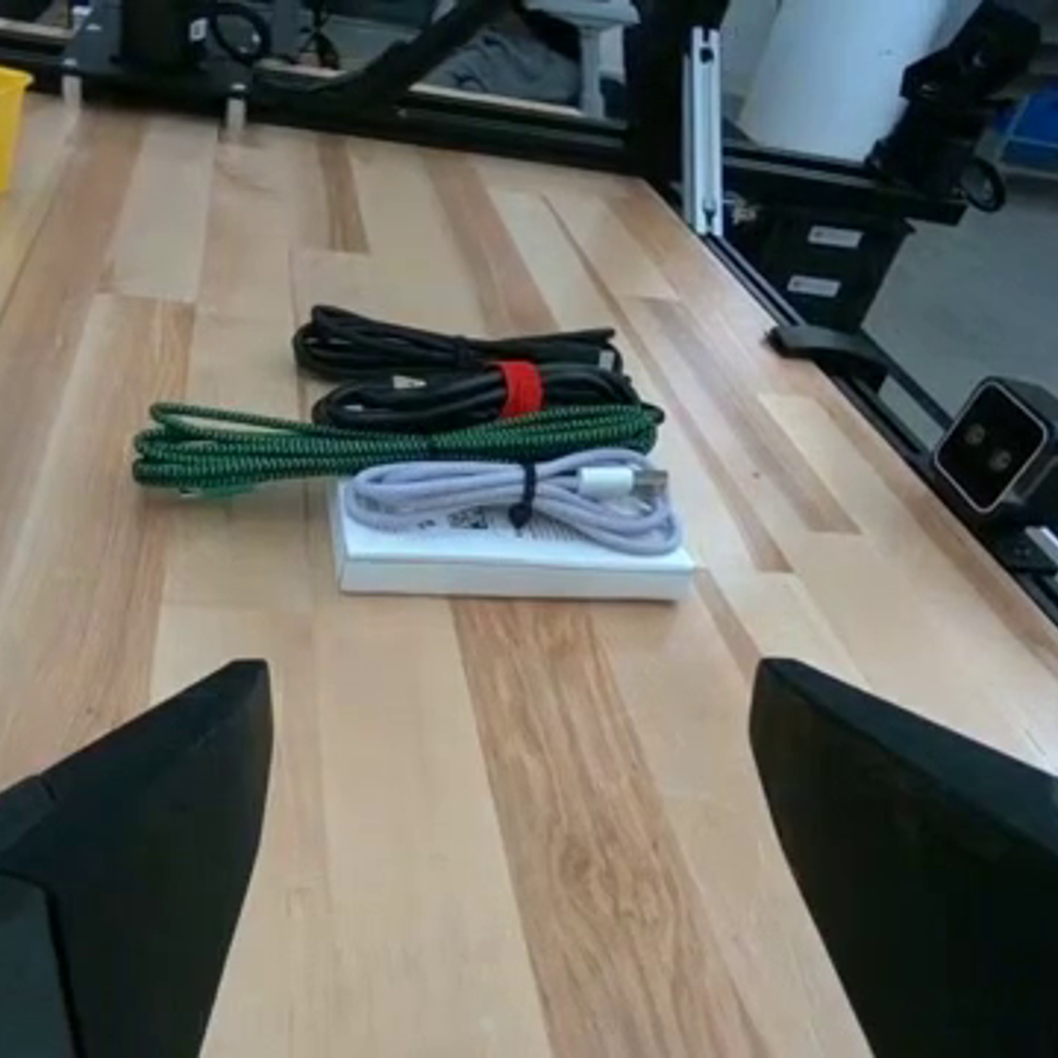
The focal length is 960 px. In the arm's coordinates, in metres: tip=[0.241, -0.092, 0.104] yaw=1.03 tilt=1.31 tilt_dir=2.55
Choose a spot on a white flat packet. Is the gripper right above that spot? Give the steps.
White flat packet: at (504, 551)
Where the gripper would land: below the picture
Gap right in the picture ≈ 0.033 m
Gap up in the picture ≈ 0.186 m
Picture right, in the arm's axes = (cos(yaw), sin(yaw)) = (cos(1.03), sin(1.03)) = (0.515, 0.857)
Picture up, in the arm's axes = (-sin(yaw), cos(yaw)) = (-0.857, 0.515)
Move = gap right × picture right + gap up × picture up = 0.033 × (0.515, 0.857) + 0.186 × (-0.857, 0.515) = (-0.142, 0.124) m
New position = tip + move = (0.241, -0.092) + (-0.142, 0.124) = (0.099, 0.032) m
Length of the move = √((-0.142)² + 0.124²) = 0.189 m
Lined up (within 0.02 m)? 0.189 ≥ 0.02, so no
